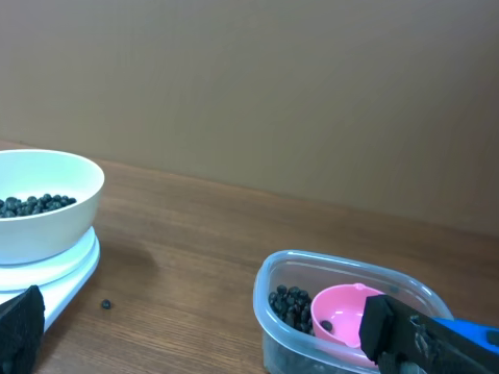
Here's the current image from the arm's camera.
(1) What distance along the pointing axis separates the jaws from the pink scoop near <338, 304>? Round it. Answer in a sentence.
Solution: The forward offset of the pink scoop near <338, 304> from the gripper's fingertips along the gripper's pointing direction is 15 cm.
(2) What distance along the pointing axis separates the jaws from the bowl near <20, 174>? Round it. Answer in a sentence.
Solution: The forward offset of the bowl near <20, 174> from the gripper's fingertips along the gripper's pointing direction is 30 cm.
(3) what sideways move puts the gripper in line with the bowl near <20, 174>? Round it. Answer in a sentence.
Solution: The lateral shift required before the jaws line up with the bowl near <20, 174> is 23 cm to the left.
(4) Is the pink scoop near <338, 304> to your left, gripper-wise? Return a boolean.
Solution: False
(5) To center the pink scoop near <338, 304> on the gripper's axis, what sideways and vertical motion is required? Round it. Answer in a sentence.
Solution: The in-plane displacement from the gripper axis to the pink scoop near <338, 304> amounts to 11 cm to the right and 15 cm down.
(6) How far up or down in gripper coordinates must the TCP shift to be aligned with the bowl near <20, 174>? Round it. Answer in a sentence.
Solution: The up/down move of the end effector in its own frame that lines it up with the bowl near <20, 174> is 9 cm down.
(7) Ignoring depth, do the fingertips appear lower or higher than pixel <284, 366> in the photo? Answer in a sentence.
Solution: In the photo, the fingertips appear higher than pixel <284, 366>.
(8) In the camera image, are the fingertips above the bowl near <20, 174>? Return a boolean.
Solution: False.
